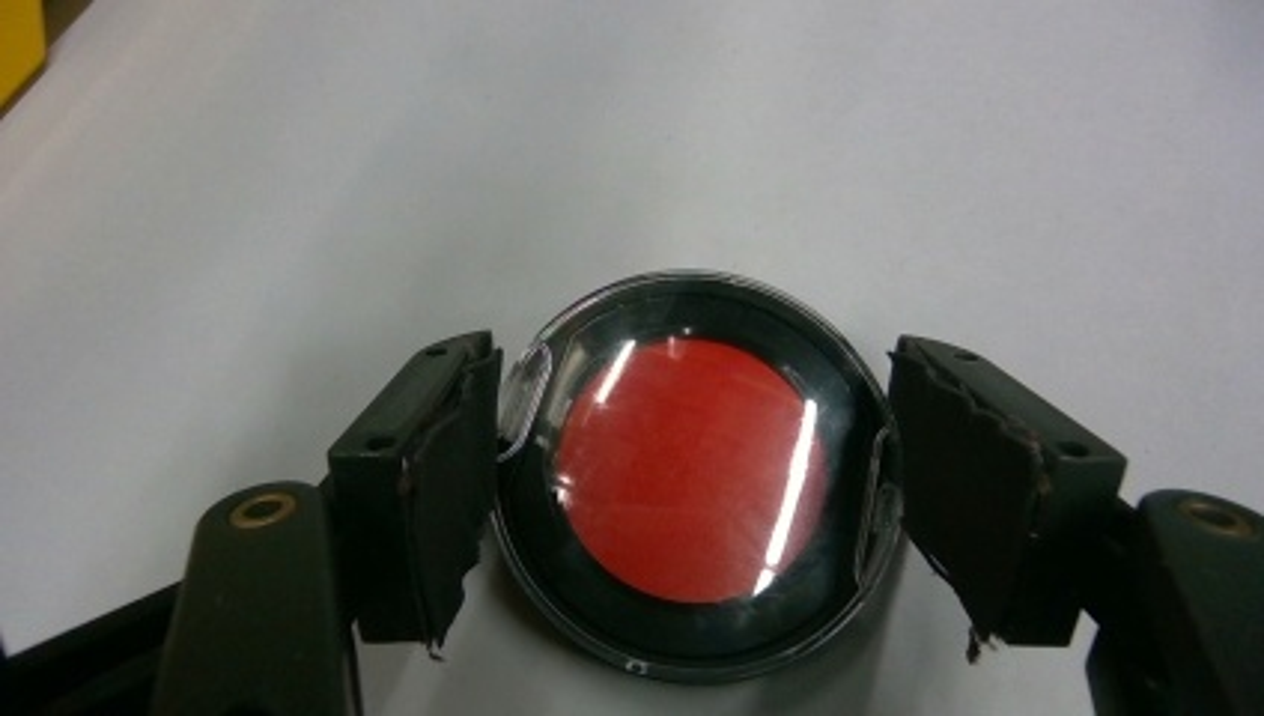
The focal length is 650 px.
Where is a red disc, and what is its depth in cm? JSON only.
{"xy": [690, 460], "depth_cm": 8.7}
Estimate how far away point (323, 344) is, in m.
0.112
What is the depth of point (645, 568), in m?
0.082
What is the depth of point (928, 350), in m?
0.088
